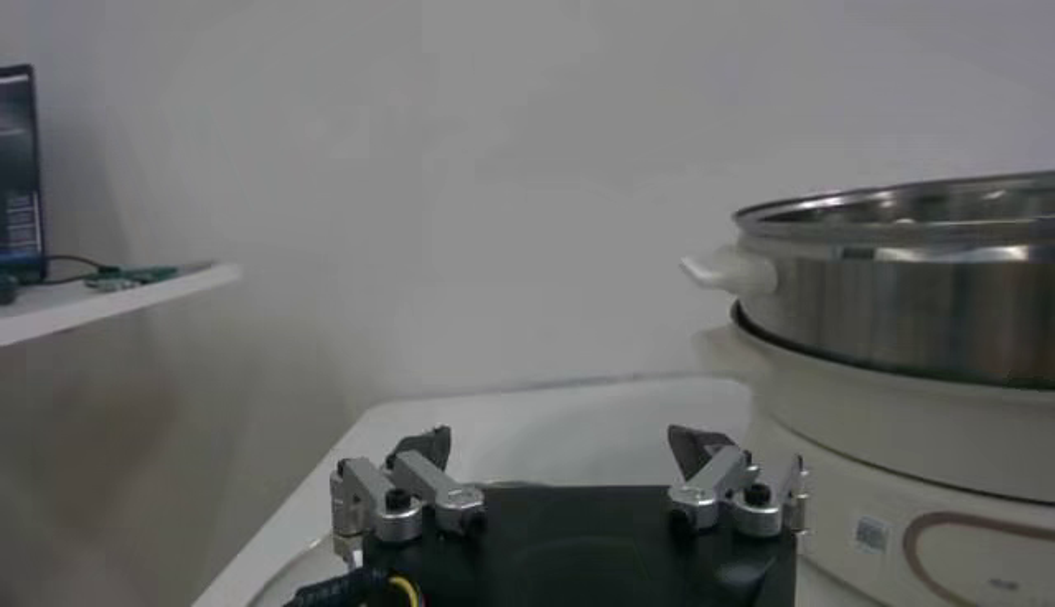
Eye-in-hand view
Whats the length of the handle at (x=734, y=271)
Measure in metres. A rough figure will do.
0.06 metres

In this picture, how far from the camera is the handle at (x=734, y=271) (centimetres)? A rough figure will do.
33 centimetres

